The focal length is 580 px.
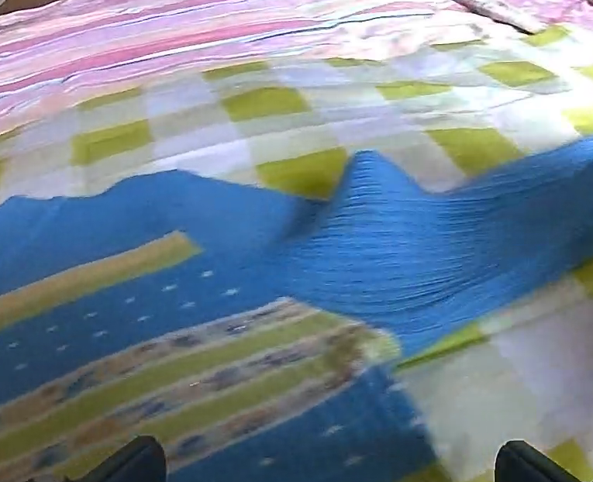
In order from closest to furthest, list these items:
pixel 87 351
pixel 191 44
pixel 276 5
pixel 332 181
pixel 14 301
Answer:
1. pixel 87 351
2. pixel 14 301
3. pixel 332 181
4. pixel 191 44
5. pixel 276 5

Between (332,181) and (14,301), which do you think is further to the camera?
(332,181)

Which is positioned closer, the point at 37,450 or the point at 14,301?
the point at 37,450

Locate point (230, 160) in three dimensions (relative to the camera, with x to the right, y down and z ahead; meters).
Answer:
(-0.039, -0.048, 0.341)

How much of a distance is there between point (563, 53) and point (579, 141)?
0.765 feet

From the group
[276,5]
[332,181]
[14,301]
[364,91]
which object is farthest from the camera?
[276,5]

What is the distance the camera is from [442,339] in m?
0.220

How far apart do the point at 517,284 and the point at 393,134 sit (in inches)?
6.28

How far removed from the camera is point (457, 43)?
54.0cm

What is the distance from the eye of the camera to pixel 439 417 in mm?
189

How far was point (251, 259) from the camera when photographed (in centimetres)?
24.8

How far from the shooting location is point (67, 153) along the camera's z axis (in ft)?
1.243

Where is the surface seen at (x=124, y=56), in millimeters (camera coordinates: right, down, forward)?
(-187, -204, 592)

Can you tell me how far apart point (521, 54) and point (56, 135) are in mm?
416

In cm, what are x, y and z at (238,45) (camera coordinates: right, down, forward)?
(-6.1, -20.2, 57.2)

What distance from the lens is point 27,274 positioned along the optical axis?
0.835 feet

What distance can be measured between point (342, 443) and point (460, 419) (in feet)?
0.153

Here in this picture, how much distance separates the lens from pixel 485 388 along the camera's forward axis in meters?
0.198

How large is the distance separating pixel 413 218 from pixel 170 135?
20.0 centimetres

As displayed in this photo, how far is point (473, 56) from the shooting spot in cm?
50.1

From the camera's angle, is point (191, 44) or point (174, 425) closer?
point (174, 425)

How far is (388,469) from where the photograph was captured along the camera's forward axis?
0.162m

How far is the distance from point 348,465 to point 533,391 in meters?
0.079
